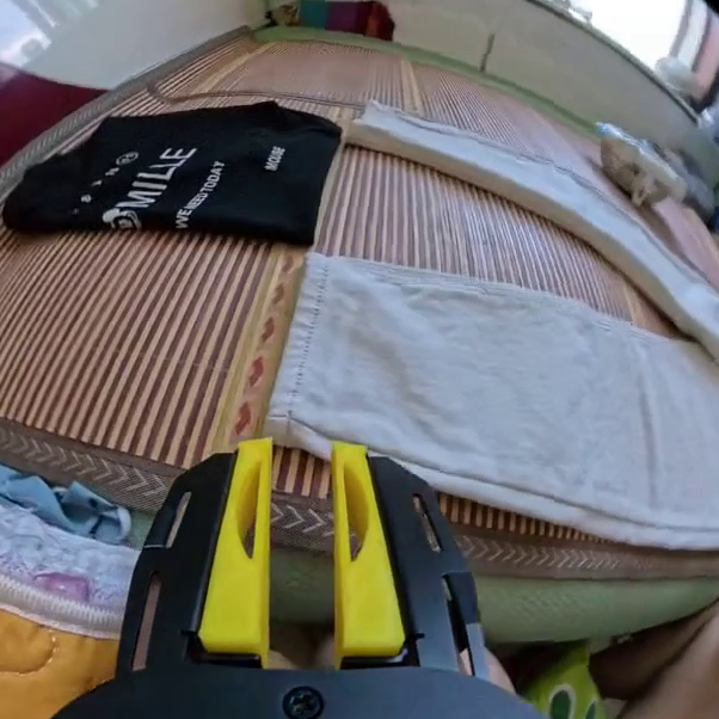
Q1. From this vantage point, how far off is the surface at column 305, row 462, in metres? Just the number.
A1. 0.236

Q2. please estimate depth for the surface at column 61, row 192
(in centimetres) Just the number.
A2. 31.6

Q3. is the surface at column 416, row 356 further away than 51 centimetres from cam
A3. No

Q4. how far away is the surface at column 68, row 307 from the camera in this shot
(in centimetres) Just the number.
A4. 25.7

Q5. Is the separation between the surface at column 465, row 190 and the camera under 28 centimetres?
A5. No

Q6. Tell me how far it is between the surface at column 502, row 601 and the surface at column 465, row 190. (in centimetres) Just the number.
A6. 53.2

